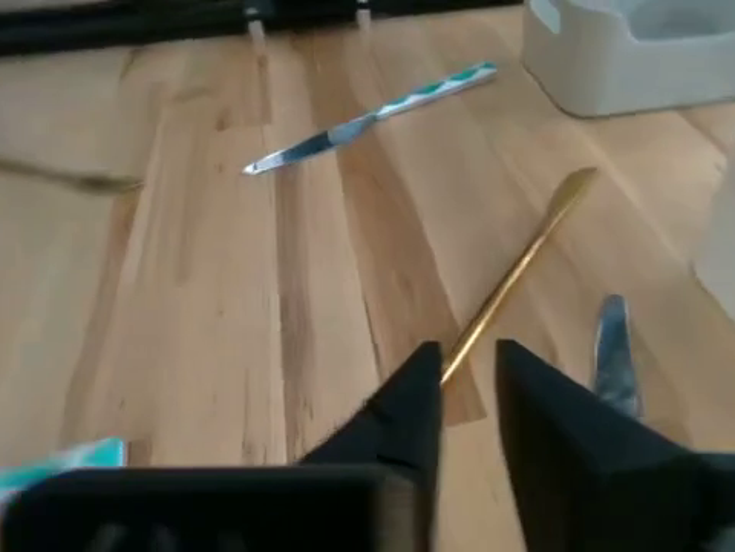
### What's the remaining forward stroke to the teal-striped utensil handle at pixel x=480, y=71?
Around 37.0 centimetres

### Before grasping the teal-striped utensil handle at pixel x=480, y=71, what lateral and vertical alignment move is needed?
Right by 3.8 centimetres, up by 7.1 centimetres

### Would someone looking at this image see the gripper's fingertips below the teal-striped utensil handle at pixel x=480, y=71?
Yes

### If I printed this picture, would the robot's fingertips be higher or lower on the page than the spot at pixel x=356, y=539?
Higher

